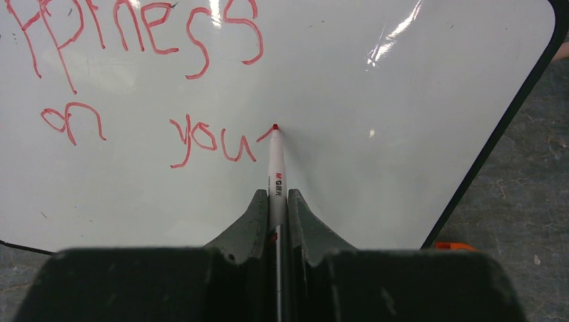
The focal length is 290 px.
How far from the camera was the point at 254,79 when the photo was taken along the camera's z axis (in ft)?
0.564

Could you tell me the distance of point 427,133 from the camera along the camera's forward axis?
175mm

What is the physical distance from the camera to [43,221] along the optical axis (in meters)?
0.274

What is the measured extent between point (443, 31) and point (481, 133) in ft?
0.215

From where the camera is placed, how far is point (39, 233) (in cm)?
28.6

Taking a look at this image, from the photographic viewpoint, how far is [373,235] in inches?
8.91

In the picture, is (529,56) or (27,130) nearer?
(529,56)

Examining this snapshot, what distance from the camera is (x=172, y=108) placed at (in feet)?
0.624

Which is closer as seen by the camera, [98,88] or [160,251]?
[160,251]

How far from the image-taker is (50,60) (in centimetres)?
18.5

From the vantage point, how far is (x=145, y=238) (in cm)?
26.7

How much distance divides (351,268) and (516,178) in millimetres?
416

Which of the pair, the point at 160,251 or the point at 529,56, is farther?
the point at 529,56

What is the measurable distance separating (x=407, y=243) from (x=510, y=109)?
0.118m

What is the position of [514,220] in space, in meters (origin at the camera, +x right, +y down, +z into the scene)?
(0.270, 0.068, 0.336)

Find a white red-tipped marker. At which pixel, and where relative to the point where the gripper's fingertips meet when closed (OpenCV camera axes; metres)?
(276, 165), offset (-0.003, -0.015, 0.008)

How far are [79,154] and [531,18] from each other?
11.71 inches

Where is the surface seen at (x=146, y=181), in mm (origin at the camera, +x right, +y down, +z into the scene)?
(-108, 15, 228)

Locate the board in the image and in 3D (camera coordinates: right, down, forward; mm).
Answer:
[376, 94], at (53, -39, 167)
